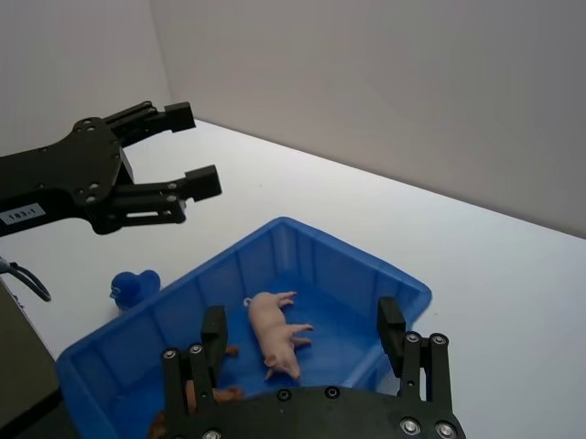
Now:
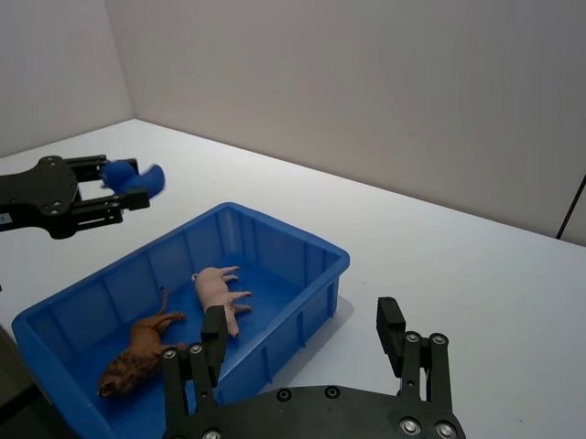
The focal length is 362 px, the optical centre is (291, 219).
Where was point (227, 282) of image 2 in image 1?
[282, 308]
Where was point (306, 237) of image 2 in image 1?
[377, 264]
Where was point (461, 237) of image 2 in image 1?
[551, 260]
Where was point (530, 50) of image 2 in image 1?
out of view
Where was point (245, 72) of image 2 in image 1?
[296, 65]
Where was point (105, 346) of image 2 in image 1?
[153, 380]
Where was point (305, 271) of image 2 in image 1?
[373, 301]
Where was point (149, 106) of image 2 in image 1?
[192, 101]
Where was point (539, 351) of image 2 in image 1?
out of view
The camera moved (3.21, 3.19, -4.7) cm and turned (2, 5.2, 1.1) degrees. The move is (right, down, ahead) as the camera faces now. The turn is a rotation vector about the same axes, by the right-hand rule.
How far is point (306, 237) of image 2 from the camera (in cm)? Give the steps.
In image 1: (377, 264)
Lens distortion: small
Corrected for the turn = (377, 264) rotated by (-2, -5.2, -1.1) degrees = (344, 275)
Parallax in x = 344 - 306 = 38 px
Pixels from centre = 344 - 291 = 53 px
Depth = (focal length * move right - pixels from centre * move ahead) / parallax = (362 * 3.21 - 53 * (-4.7)) / 38 = (1162.02 - (-249.1)) / 38 = 1411.12 / 38 = 37.1 cm
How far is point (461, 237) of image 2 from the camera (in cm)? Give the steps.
In image 1: (551, 260)
Lens distortion: small
Corrected for the turn = (551, 260) rotated by (-2, -5.2, -1.1) degrees = (506, 266)
Parallax in x = 506 - 461 = 45 px
Pixels from centre = 506 - 291 = 215 px
Depth = (focal length * move right - pixels from centre * move ahead) / parallax = (362 * 3.21 - 215 * (-4.7)) / 45 = (1162.02 - (-1010.5)) / 45 = 2172.52 / 45 = 48.3 cm
